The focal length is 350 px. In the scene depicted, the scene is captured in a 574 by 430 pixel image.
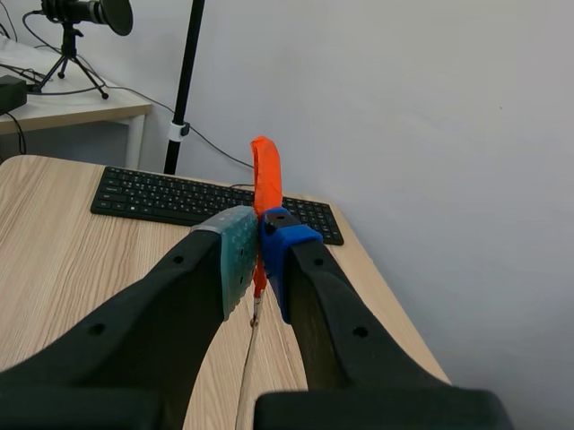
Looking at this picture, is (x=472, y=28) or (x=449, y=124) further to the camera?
(x=449, y=124)

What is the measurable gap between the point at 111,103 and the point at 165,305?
91.1cm

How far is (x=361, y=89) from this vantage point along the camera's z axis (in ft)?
2.234

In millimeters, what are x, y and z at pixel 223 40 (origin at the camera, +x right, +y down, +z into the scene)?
(-148, -375, 758)

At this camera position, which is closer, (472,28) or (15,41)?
(472,28)

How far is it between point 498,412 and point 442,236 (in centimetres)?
72.4

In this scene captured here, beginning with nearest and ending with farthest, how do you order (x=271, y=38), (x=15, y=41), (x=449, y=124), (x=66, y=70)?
(x=449, y=124), (x=271, y=38), (x=66, y=70), (x=15, y=41)

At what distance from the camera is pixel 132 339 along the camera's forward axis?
0.063m

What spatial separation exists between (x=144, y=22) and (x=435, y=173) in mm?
746

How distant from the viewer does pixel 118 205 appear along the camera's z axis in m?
0.521

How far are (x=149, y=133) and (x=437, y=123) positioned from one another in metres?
0.723

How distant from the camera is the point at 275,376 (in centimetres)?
38.4

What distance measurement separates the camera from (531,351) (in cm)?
71.0

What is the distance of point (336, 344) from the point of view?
0.206 ft

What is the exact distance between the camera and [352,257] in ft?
2.069

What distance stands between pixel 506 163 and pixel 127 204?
0.639 m

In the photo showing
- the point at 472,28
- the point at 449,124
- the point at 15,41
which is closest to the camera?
the point at 472,28

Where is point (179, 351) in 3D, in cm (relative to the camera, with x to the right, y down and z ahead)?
(-2.6, 3.3, 8.2)

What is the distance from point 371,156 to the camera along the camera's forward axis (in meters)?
0.716

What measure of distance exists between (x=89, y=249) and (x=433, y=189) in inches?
23.46

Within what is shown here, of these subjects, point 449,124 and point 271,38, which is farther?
point 271,38

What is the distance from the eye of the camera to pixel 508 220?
64.7 cm

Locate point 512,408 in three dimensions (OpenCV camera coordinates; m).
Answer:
(0.489, 0.436, 0.769)
